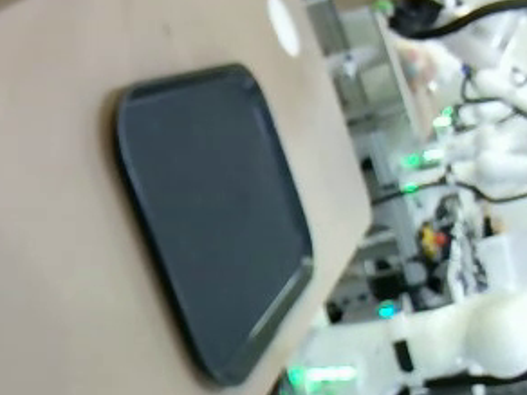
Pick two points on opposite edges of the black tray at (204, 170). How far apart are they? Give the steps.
Actual size ≈ 26.3 cm
Edge pixels: (173, 78), (266, 348)
Size in the image = sqrt((266 - 173)^2 + (348 - 78)^2) = 286 px
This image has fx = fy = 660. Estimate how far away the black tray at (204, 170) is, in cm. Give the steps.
Distance from the camera = focal length * actual size / size in the image = 660 * 26.3 / 286 = 60.7 cm
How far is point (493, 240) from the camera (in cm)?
247.2
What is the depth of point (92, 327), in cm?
42.3
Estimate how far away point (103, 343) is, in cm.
43.0
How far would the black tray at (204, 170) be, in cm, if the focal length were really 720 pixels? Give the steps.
Distance from the camera = focal length * actual size / size in the image = 720 * 26.3 / 286 = 66.2 cm
